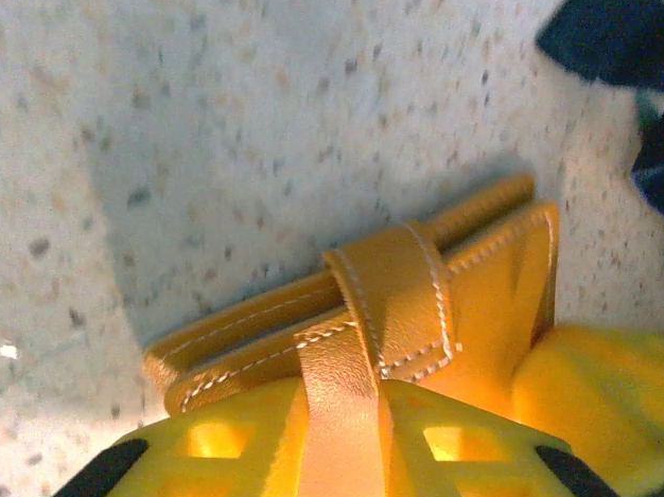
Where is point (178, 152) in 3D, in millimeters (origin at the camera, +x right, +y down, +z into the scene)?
(-29, -18, 77)

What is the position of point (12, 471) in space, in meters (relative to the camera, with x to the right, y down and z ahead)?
(-0.065, 0.045, 0.083)

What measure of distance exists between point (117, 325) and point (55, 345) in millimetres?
11

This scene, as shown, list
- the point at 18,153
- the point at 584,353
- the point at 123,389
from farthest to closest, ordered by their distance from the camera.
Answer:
the point at 584,353, the point at 123,389, the point at 18,153

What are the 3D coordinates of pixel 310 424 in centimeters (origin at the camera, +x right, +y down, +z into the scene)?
(-0.5, 4.0, 9.4)

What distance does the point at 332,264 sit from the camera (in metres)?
0.086

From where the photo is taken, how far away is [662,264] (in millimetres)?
162

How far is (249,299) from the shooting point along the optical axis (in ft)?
0.295

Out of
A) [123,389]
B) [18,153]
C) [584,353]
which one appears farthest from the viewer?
[584,353]

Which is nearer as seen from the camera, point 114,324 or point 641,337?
point 114,324

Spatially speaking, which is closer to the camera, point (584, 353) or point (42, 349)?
point (42, 349)

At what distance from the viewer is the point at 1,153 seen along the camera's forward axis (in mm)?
66

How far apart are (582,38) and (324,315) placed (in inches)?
3.62

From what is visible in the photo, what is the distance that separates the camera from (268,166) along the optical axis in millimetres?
85

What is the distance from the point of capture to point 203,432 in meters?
0.070

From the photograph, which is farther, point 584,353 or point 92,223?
point 584,353

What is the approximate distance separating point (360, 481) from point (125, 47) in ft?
0.367

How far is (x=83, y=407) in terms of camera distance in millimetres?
85

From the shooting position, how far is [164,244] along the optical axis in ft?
0.267

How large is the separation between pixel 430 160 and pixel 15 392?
0.330ft

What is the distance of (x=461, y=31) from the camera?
93 mm

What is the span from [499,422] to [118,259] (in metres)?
0.075
